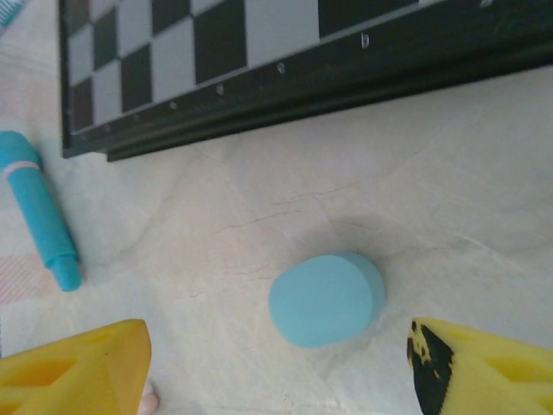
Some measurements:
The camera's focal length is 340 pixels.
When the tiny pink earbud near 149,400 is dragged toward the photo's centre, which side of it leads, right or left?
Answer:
Right.
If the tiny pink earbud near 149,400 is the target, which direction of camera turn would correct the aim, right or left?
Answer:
Left.
